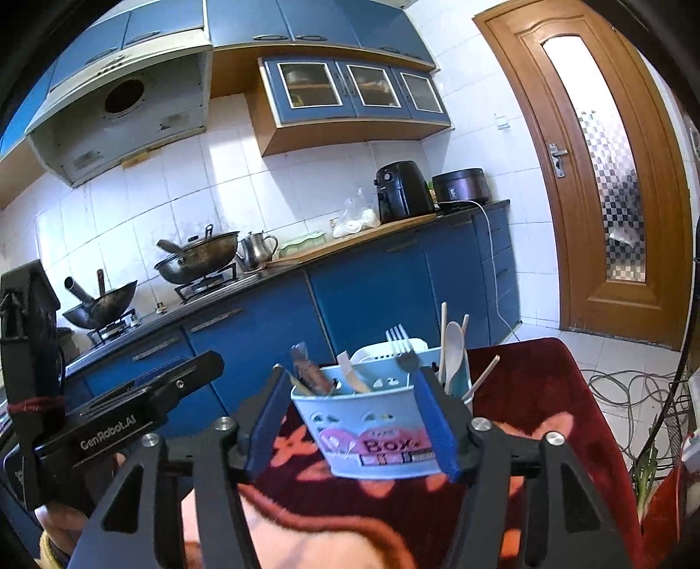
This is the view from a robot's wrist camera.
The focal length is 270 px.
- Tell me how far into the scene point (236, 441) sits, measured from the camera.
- 8cm
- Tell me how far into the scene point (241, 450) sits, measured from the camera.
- 7cm
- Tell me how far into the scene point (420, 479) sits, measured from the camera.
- 26cm
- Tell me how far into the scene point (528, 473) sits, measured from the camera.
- 6cm
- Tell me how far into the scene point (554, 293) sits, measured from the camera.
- 123cm
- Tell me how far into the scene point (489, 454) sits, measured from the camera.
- 6cm
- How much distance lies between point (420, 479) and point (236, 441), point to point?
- 27cm
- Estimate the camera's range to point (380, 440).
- 26cm
